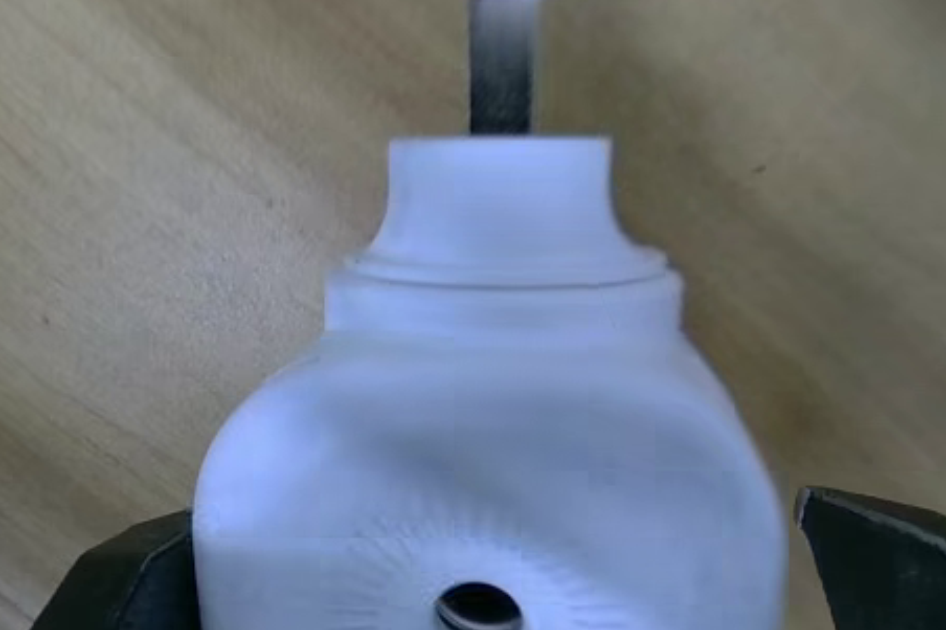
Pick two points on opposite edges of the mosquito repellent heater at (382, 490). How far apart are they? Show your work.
Real size ≈ 5.4 cm
Edges: (197, 573), (696, 351)
Size in the image = √((696 - 197)² + (573 - 351)²) = 546 px
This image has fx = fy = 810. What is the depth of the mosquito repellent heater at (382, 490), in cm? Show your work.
Distance from the camera = focal length · real size / size in the image = 810 · 5.4 / 546 = 8.0 cm
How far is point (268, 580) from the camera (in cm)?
7.8
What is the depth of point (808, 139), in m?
0.095
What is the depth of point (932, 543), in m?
0.076
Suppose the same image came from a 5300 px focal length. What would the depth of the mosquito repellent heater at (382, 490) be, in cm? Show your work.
Distance from the camera = focal length · real size / size in the image = 5300 · 5.4 / 546 = 52.4 cm
